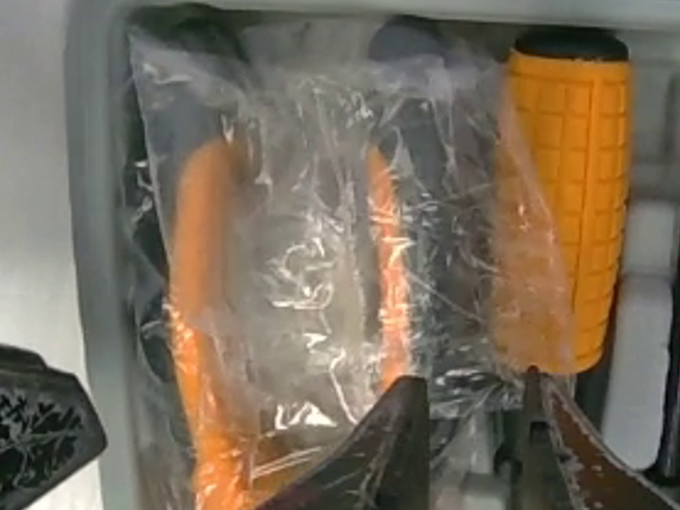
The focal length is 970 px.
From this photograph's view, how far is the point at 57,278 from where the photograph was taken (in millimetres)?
198

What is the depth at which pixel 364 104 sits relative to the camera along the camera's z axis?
0.152 m

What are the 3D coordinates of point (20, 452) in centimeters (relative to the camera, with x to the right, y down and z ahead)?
(-4.8, 3.0, 15.7)

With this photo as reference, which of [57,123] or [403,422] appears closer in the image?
[403,422]

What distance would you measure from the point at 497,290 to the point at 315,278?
30 millimetres

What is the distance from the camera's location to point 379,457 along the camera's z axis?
0.107 meters

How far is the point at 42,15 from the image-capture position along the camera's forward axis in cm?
18.3

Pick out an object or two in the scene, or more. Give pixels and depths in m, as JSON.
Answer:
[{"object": "screwdriver", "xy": [565, 192], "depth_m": 0.143}]

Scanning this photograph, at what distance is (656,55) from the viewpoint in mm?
143

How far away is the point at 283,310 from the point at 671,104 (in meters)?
0.071

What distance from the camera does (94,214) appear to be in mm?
167

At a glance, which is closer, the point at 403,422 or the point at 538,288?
the point at 403,422

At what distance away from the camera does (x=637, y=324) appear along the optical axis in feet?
0.499

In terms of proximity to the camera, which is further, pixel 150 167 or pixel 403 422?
pixel 150 167

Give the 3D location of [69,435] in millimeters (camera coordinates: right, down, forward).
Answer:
(-43, 30, 166)

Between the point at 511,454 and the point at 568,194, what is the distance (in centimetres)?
4.9

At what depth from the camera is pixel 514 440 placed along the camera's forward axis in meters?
0.163

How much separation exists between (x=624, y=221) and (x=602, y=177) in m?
0.010
